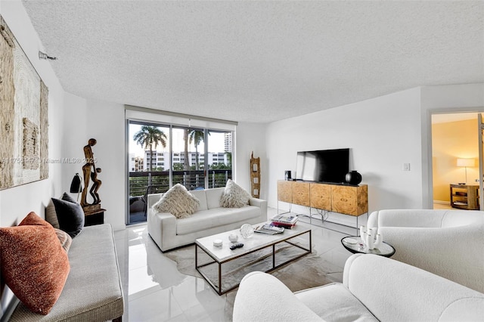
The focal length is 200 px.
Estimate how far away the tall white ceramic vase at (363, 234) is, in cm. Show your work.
Edge pixels: (362, 225), (363, 245)
Actual span: about 17.4 cm
Apparent span = sqrt((363 - 362)^2 + (245 - 225)^2) = 20 px
Distance from the camera = focal length * actual span / apparent span = 200 * 17.4 / 20 = 174.0 cm
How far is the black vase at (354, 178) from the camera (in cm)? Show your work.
Edge pixels: (344, 178), (362, 178)
Actual span: about 30.2 cm
Apparent span = 362 - 344 = 18 px
Distance from the camera = focal length * actual span / apparent span = 200 * 30.2 / 18 = 335.6 cm
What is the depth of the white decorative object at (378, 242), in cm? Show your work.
Edge pixels: (379, 233), (373, 249)
Actual span: about 14.1 cm
Apparent span = sqrt((379 - 373)^2 + (249 - 233)^2) = 17 px
Distance from the camera = focal length * actual span / apparent span = 200 * 14.1 / 17 = 165.9 cm
